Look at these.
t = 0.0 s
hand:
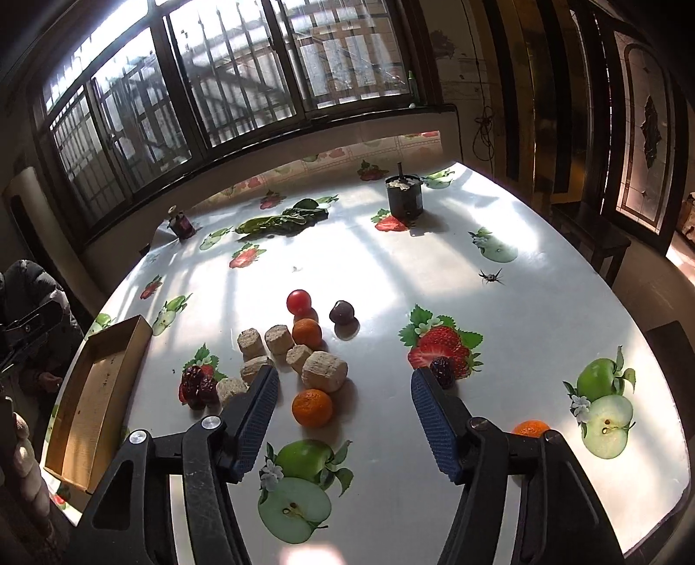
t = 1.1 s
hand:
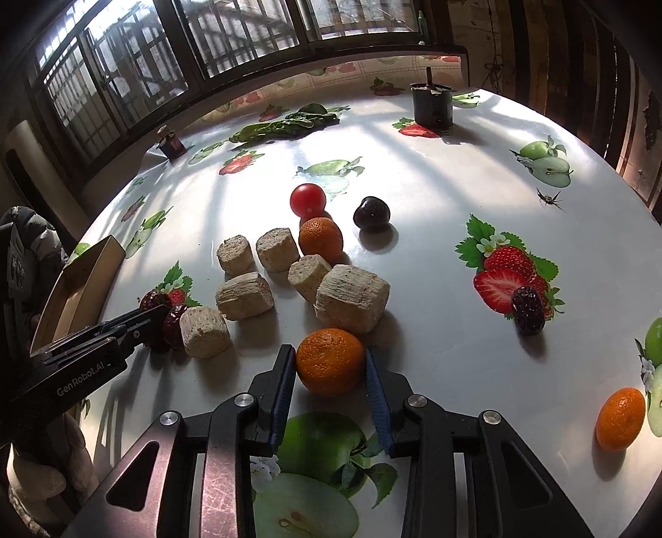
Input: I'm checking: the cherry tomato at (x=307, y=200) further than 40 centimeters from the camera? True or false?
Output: false
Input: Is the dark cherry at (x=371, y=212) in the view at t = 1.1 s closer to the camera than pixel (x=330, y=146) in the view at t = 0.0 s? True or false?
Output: true
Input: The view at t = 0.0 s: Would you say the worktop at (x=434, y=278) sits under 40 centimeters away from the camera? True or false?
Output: true
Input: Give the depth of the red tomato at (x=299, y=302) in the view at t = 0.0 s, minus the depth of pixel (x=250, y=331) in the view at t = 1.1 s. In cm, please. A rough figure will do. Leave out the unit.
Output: 13
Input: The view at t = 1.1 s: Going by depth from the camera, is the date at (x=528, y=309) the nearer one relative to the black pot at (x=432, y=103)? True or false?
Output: true
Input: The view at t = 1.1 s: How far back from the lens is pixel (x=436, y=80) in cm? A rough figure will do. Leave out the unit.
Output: 38
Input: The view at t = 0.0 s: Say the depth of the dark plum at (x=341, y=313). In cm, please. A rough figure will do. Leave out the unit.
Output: 26
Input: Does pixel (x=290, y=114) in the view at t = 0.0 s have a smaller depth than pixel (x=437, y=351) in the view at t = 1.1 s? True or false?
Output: false
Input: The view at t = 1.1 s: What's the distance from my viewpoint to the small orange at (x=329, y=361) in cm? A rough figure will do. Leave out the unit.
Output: 10
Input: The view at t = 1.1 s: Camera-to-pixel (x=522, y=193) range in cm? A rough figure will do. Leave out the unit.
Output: 16
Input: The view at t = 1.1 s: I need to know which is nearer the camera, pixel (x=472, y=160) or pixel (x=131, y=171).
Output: pixel (x=472, y=160)
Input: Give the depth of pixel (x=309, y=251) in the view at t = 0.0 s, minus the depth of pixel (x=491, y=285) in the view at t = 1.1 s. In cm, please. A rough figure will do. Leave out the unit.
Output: 26
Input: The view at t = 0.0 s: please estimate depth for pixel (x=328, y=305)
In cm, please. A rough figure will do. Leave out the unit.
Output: 30
